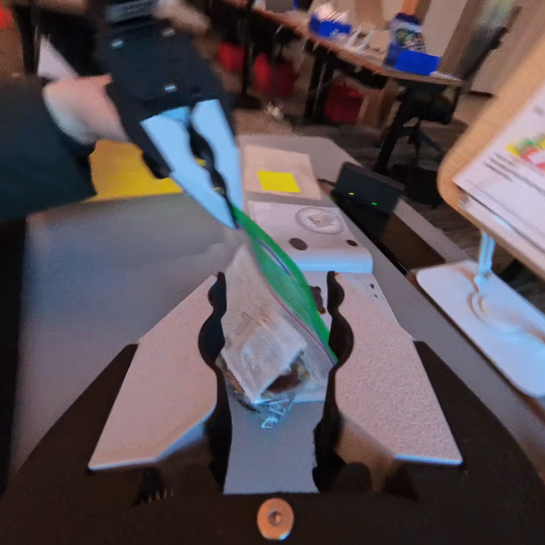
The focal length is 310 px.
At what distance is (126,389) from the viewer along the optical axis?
76 millimetres

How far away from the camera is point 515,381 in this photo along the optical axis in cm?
36.5

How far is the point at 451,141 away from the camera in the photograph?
3785 millimetres

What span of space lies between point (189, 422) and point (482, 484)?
6.0 cm

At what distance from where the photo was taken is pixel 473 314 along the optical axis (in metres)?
0.446

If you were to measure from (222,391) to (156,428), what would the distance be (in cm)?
1.7

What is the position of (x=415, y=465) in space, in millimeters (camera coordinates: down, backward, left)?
(39, -57, -28)

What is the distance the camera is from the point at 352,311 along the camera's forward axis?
10.4cm

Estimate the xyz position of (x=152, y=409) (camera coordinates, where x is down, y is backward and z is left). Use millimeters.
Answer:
(33, -71, 28)

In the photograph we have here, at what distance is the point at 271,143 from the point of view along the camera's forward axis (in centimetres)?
80.1

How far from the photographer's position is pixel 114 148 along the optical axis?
461 mm

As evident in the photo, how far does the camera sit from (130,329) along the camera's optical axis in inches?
13.17

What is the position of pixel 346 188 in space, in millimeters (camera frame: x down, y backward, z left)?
(-165, -652, -152)

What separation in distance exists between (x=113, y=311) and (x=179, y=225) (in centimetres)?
18.3

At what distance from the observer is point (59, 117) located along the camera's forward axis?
302mm

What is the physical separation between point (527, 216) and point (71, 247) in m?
0.546

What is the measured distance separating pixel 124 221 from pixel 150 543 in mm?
483

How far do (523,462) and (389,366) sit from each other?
33 mm
